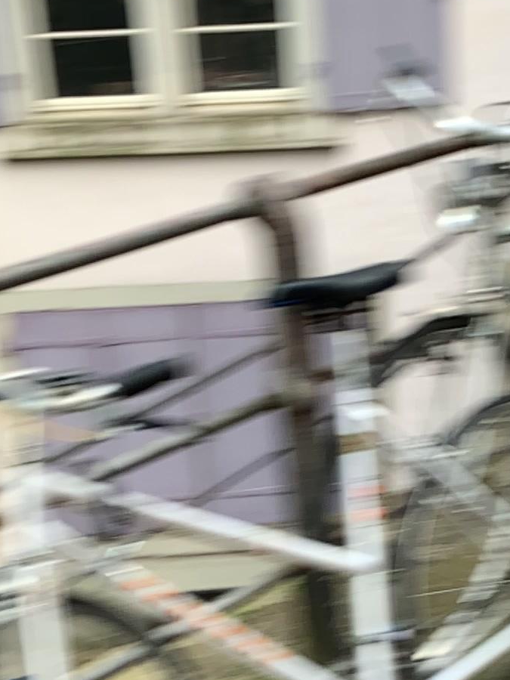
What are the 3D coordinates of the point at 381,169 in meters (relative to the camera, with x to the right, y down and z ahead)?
(0.21, -0.28, 2.00)

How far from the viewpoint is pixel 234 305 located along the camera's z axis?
5.28ft

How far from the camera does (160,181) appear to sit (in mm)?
1776

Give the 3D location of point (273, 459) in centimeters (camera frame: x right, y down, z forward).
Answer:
(3, 19, 196)

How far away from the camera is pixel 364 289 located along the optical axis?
1879 mm

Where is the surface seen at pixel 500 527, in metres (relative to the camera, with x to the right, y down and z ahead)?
(0.40, 0.31, 1.94)

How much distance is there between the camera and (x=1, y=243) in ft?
5.21

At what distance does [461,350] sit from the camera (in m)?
2.15

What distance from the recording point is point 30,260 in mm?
1603

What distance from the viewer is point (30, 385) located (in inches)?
57.2

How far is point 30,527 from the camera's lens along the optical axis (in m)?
1.56

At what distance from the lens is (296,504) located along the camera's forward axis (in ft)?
6.44
